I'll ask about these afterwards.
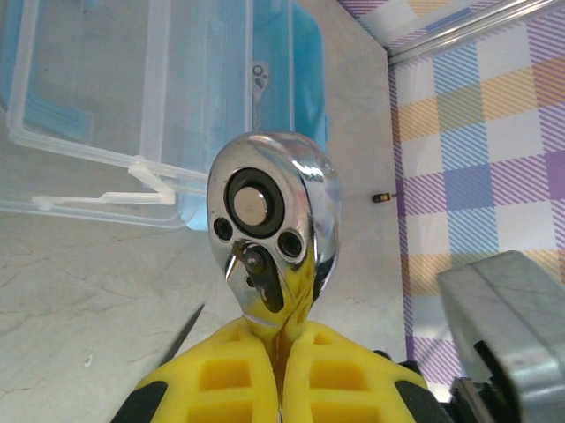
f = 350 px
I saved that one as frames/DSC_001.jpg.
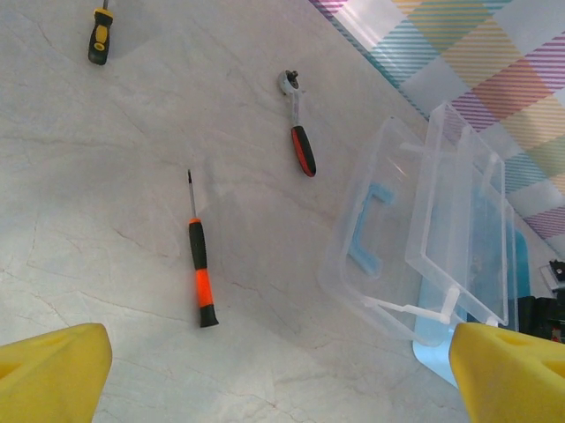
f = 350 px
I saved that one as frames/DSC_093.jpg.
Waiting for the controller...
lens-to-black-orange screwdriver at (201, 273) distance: 0.299 meters
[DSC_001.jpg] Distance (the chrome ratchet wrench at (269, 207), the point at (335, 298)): 0.463 meters
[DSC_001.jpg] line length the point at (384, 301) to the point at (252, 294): 0.601 meters
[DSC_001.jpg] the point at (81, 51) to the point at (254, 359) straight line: 0.300 meters
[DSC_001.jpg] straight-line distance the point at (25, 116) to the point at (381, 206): 0.568 meters
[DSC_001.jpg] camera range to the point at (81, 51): 0.274 meters
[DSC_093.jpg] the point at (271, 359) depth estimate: 0.320 meters
